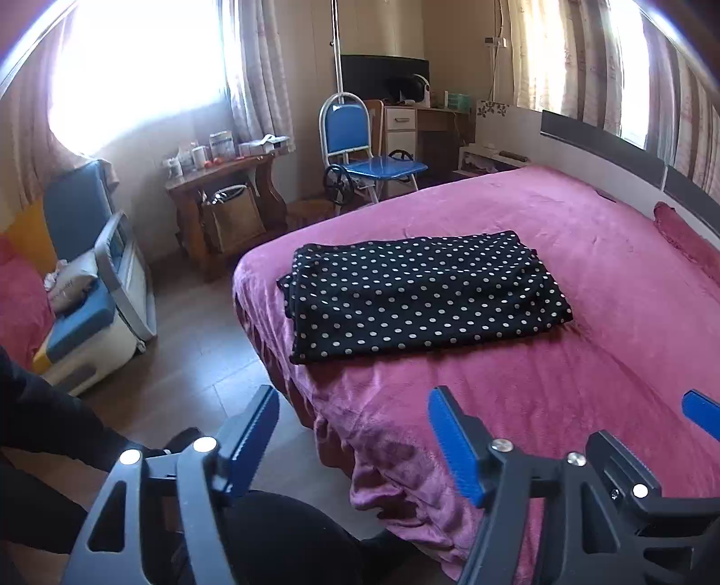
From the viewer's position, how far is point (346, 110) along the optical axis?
1.11m

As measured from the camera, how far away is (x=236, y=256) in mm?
1285

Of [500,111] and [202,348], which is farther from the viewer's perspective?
[500,111]

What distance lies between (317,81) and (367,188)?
1.13m

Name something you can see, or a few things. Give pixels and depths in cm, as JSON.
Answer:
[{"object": "cluttered wooden side table", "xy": [220, 169], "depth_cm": 103.1}]

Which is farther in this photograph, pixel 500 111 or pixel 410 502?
pixel 500 111

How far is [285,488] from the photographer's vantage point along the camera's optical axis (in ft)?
1.92

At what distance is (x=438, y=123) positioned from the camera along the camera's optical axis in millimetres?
1652

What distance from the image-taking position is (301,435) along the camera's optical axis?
0.70 m

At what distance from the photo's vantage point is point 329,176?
1146 mm

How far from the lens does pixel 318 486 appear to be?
0.59 metres

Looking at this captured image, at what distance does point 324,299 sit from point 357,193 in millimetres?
968

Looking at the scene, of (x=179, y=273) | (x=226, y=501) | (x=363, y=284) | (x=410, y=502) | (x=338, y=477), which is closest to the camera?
(x=226, y=501)

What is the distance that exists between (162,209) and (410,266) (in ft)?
5.43

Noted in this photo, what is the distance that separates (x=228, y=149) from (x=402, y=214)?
1.10 meters

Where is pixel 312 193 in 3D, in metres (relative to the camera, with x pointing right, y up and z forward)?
(-0.314, 0.864, 1.903)

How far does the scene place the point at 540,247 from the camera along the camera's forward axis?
49.6cm

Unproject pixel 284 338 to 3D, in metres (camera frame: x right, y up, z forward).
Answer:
(-0.103, -0.042, 0.390)
